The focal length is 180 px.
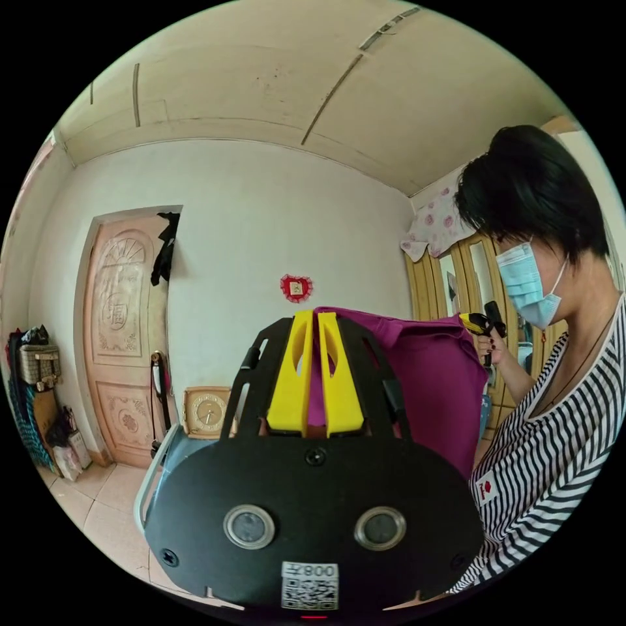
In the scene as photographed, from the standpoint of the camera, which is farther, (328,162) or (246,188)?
(328,162)

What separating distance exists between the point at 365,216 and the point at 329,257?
926mm

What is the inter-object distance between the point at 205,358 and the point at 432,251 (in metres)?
2.780

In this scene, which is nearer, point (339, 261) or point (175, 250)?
point (175, 250)

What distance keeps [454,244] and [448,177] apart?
1379mm

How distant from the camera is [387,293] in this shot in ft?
7.393

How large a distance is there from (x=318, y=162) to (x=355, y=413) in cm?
288.1

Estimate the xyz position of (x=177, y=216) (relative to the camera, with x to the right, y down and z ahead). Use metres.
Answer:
(-1.303, -0.964, 1.274)

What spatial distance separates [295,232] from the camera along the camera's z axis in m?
1.752

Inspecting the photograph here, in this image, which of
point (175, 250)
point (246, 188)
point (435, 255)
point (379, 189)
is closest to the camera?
point (175, 250)

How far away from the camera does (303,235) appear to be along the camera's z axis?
179.0cm

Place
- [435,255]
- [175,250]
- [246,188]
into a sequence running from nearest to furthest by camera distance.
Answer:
[175,250]
[246,188]
[435,255]

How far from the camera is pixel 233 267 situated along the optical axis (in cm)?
148.9

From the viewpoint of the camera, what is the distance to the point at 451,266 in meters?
1.834

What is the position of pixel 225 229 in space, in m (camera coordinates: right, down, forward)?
(-0.828, -0.834, 1.468)

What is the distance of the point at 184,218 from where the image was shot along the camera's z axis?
51.26 inches

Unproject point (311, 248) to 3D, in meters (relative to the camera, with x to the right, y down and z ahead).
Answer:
(-0.040, -0.727, 1.816)

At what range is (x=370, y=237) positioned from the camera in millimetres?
2195

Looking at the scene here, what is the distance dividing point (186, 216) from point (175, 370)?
1.384 meters

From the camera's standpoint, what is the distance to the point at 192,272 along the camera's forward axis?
133.6cm

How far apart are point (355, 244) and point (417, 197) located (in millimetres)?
1926

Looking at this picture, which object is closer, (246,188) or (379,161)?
(246,188)

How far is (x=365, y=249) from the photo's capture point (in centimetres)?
213.5
